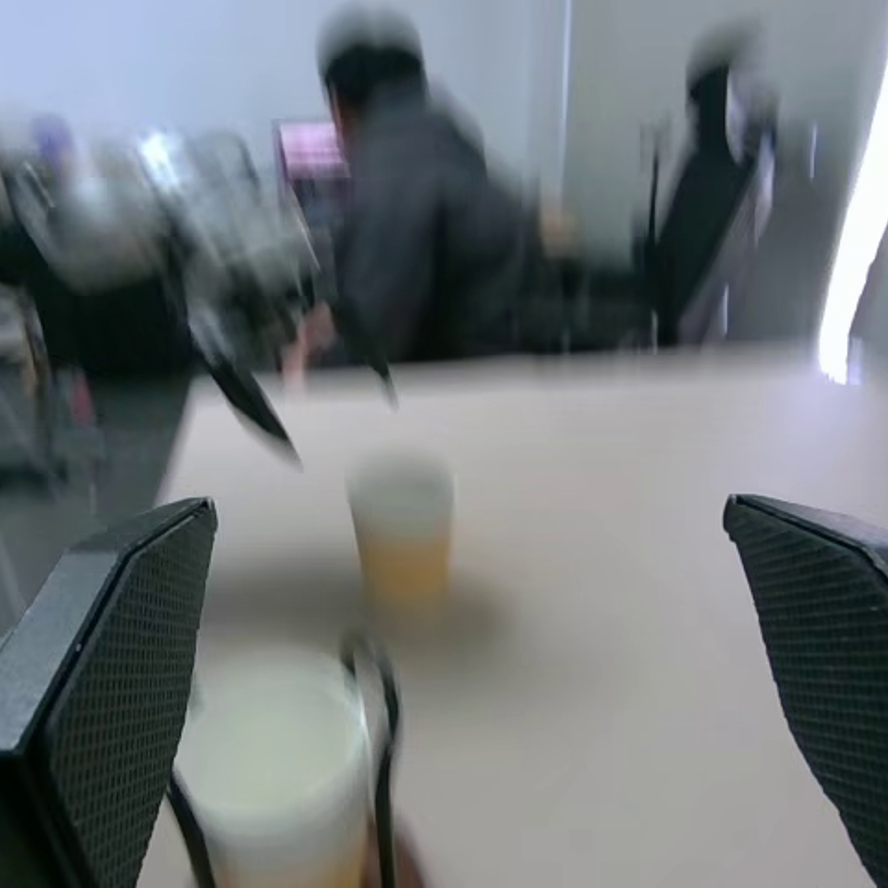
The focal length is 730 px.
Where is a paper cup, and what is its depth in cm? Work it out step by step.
Pixel: (400, 498)
Edges: (356, 531), (450, 531)
Apparent size = 450 - 356 = 94 px
Actual size ≈ 5.8 cm
Distance from the camera = focal length · actual size / apparent size = 730 · 5.8 / 94 = 45.0 cm
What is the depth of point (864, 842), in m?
0.074
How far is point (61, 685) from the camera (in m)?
0.061
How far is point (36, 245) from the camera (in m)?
0.382
